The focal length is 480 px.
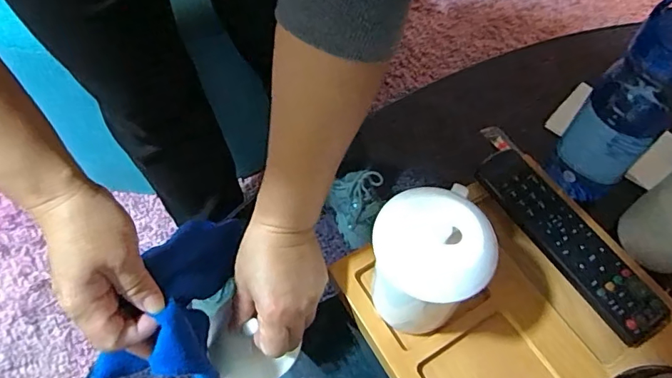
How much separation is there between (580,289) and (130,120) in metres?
0.530

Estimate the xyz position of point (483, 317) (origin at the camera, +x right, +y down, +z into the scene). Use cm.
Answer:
(12.5, 10.8, 41.0)

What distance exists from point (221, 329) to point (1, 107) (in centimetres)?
23.2

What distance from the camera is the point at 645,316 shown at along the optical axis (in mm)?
399

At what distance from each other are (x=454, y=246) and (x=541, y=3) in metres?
1.247

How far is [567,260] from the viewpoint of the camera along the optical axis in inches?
16.34

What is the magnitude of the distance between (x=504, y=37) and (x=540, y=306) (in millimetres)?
1002

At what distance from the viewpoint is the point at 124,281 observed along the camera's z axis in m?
0.303

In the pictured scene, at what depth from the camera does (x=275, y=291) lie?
0.353 m

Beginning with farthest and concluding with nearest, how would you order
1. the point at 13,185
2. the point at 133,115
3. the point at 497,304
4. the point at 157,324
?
the point at 133,115 > the point at 497,304 > the point at 157,324 > the point at 13,185

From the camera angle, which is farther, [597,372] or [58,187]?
[597,372]

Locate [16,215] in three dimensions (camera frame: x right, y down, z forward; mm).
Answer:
(-617, 50, 934)

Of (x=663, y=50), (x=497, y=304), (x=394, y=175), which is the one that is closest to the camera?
(x=663, y=50)

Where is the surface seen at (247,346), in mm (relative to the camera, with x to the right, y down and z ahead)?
(-72, 130, 402)

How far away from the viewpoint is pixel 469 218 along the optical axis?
0.324 metres

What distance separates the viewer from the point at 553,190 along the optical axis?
0.451 meters

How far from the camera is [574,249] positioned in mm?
417

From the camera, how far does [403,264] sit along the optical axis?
1.053 feet

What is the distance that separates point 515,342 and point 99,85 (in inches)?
20.13

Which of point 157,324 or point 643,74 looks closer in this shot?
point 157,324

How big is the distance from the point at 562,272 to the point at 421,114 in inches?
29.85

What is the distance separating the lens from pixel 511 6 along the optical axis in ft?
4.280
